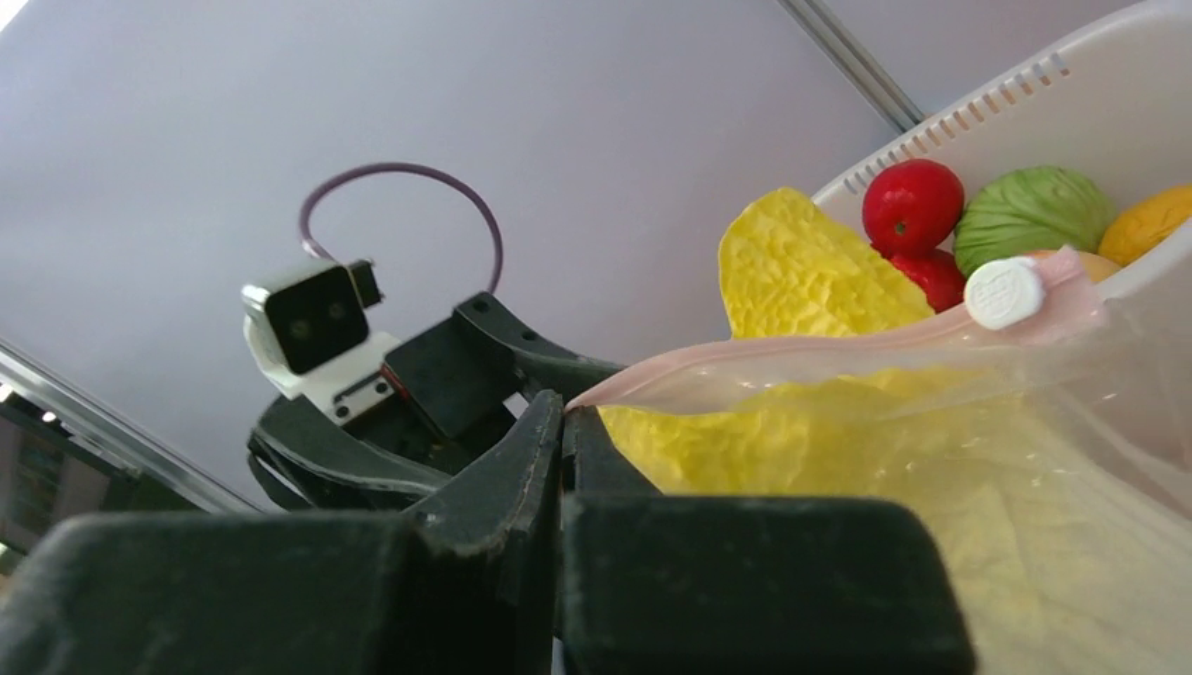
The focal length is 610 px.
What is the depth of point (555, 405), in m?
0.136
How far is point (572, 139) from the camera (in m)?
0.820
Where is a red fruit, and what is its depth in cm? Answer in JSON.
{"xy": [912, 204], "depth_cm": 48.2}
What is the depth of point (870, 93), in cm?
90.6
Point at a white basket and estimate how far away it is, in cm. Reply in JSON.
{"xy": [1085, 111], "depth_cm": 42.7}
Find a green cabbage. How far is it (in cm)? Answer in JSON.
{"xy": [1040, 210], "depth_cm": 42.6}
